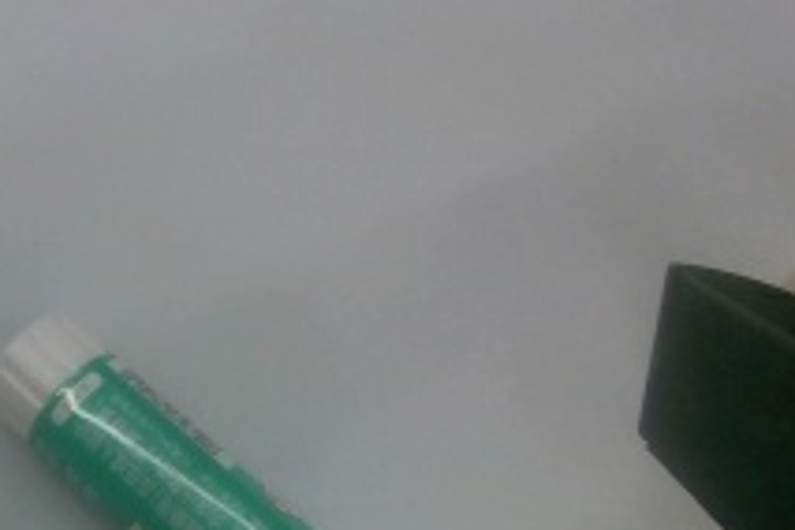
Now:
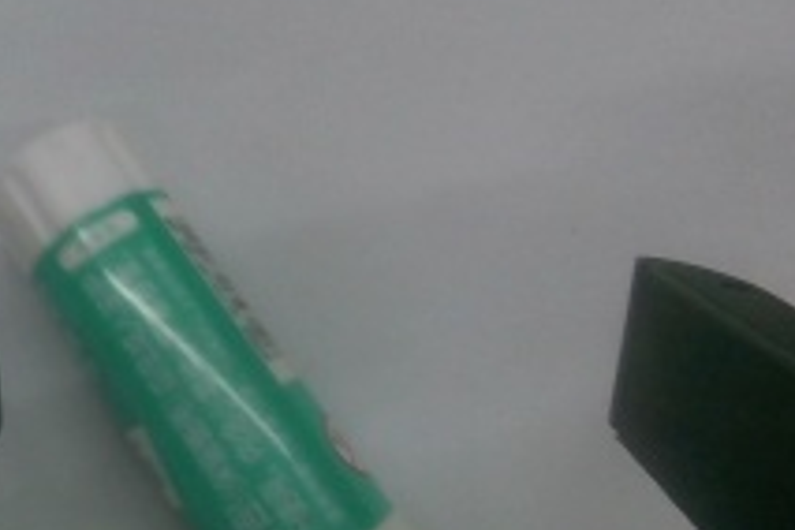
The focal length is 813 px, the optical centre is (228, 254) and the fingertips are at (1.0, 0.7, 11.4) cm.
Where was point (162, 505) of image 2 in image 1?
out of view
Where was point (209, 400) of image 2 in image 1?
[180, 492]
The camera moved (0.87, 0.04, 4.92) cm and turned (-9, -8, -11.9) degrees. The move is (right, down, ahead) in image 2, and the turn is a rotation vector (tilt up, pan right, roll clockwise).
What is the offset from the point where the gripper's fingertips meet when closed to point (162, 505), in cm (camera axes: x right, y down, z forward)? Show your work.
Match in image 1: out of view, so can't triangulate
Estimated depth ≈ 12.3 cm
Right of the camera = (x - centre x) * depth / focal length = (162 - 228) * 12.3 / 813 = -1.0 cm
Down from the camera = (y - centre y) * depth / focal length = (505 - 254) * 12.3 / 813 = 3.8 cm
Offset = (right, down, depth) - fingertips = (-1.0, 3.8, 12.3) - (1.0, 0.7, 11.4) = (-2.0, 3.1, 0.9) cm
If I closed now, would that point be between the fingertips? no
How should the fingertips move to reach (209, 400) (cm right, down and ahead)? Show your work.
Match in image 1: (180, 492)
Lens distortion: small
With the camera's turn undone = (180, 492) rotated by (9, 8, 11.9) degrees = (259, 356)
Disparity in x = 259 - 209 = 50 px
Pixels from centre = 259 - 228 = 31 px
Depth = (focal length * move right - pixels from centre * move ahead) / disparity = (813 * 0.87 - 31 * 4.92) / 50 = (707.31 - 152.52) / 50 = 554.79 / 50 = 11.1 cm
Right of the camera = (x - centre x) * depth / focal length = (209 - 228) * 11.1 / 813 = -0.3 cm
Down from the camera = (y - centre y) * depth / focal length = (400 - 254) * 11.1 / 813 = 2.0 cm
Offset = (right, down, depth) - fingertips = (-0.3, 2.0, 11.1) - (1.0, 0.7, 11.4) = (-1.3, 1.3, -0.3) cm
If I closed now, would that point be between the fingertips? maybe
